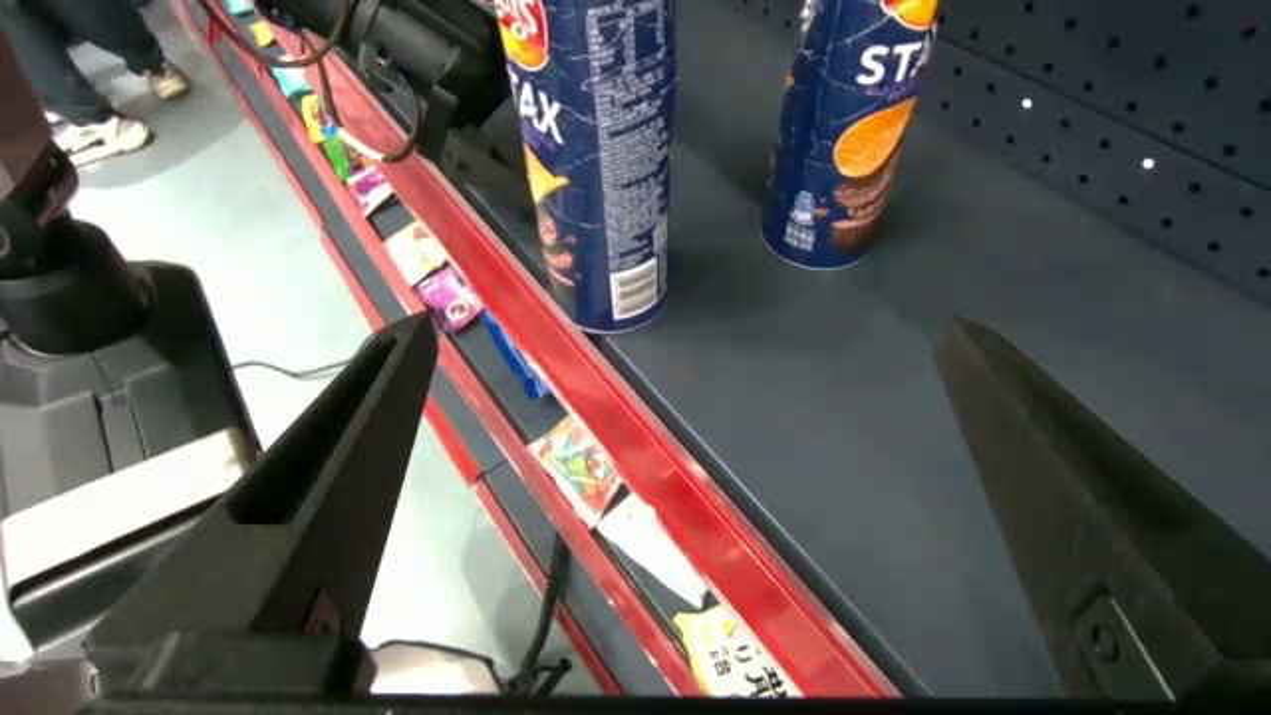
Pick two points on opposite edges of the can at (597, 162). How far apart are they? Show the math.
Physical size ≈ 5.6 cm
Edge pixels: (526, 167), (669, 159)
Size in the image = √((669 − 526)² + (167 − 159)²) = 143 px
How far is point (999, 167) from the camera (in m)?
0.39
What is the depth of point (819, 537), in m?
0.25
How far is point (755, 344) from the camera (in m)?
0.31
